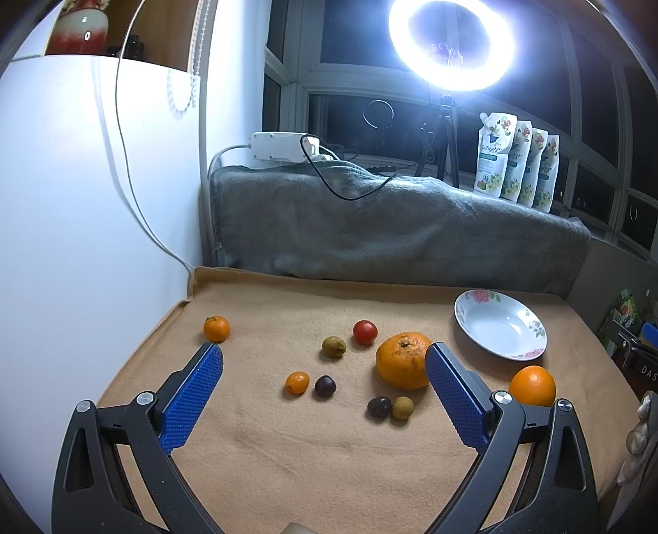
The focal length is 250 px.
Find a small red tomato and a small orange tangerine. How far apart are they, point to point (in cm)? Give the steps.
Small red tomato: pixel (365, 332), depth ≈ 32.3 cm
Small orange tangerine: pixel (217, 329), depth ≈ 31.0 cm
Difference across the image ≈ 19.6 cm
Depth difference = 32.3 − 31.0 = 1.3 cm
Straight-line distance = √(difference across the image² + depth difference²) = √(19.6² + 1.3²) = 19.6 cm
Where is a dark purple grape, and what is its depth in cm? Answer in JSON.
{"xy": [325, 386], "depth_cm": 25.4}
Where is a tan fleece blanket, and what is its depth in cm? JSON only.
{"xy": [329, 473], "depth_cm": 17.4}
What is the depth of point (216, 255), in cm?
42.8
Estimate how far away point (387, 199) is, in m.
0.38
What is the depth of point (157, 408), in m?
0.06
